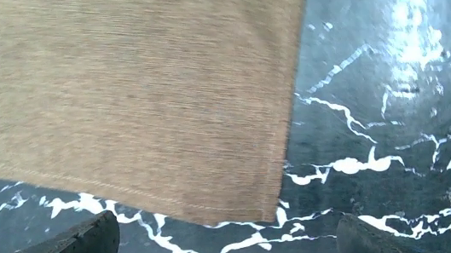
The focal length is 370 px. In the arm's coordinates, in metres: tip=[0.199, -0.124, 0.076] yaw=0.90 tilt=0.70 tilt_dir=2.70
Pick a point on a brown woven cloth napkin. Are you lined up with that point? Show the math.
Brown woven cloth napkin: pixel (92, 80)
Where the gripper would land if lowered vertically: (249, 185)
Offset right in the image ≈ -0.094 m
Offset up in the image ≈ 0.058 m
Image right, in the arm's axes = (cos(yaw), sin(yaw)) = (cos(0.90), sin(0.90)) = (0.622, 0.783)
Image up, in the arm's axes = (-sin(yaw), cos(yaw)) = (-0.783, 0.622)
Move = offset right × image right + offset up × image up = -0.094 × (0.622, 0.783) + 0.058 × (-0.783, 0.622) = (-0.104, -0.038) m
Target = tip + move = (0.199, -0.124) + (-0.104, -0.038) = (0.095, -0.162) m
Length of the move = √((-0.104)² + (-0.038)²) = 0.111 m
Lined up (within 0.02 m)? 0.111 ≥ 0.02, so no
